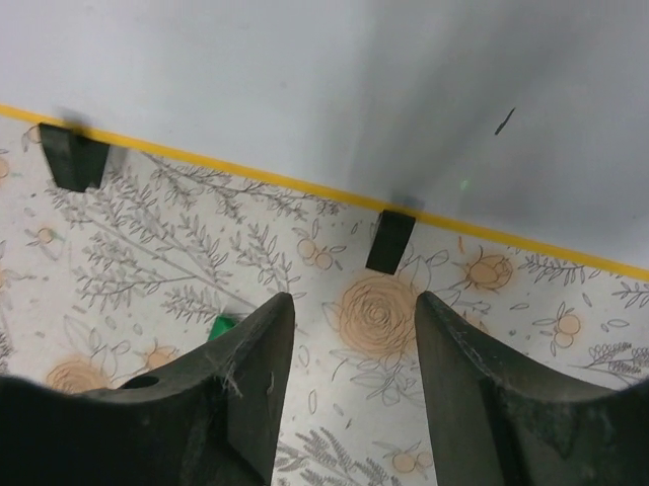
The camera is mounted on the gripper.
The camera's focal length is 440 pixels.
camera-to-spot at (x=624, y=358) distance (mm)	194
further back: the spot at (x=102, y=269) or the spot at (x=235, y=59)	spot at (x=102, y=269)
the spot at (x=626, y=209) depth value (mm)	182
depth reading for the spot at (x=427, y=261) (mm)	206
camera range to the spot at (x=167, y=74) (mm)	168
